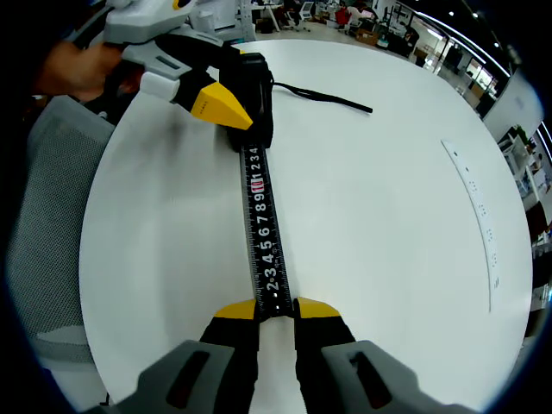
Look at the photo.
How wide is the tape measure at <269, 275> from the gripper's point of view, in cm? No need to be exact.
2 centimetres.
